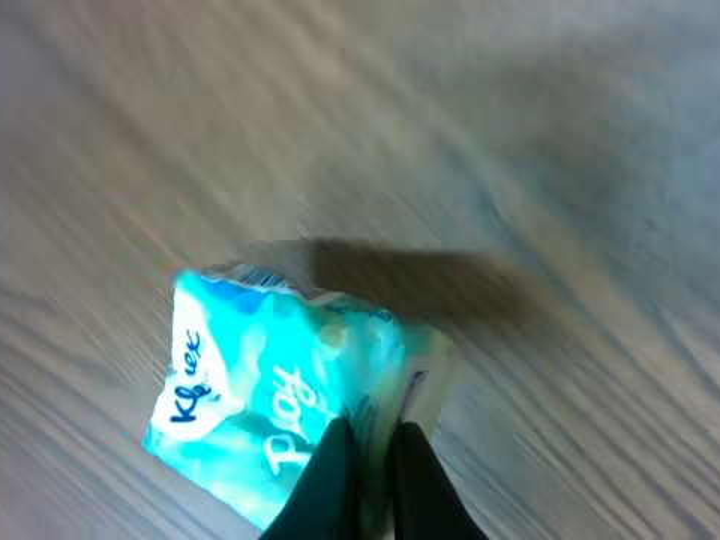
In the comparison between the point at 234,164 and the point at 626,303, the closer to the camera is the point at 626,303.
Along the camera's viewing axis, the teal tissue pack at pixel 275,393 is 10.7 cm out.
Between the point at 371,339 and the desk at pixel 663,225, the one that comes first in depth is the point at 371,339.
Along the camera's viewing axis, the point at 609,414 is 13.7 cm out.
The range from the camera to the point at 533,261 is 13.7 cm.
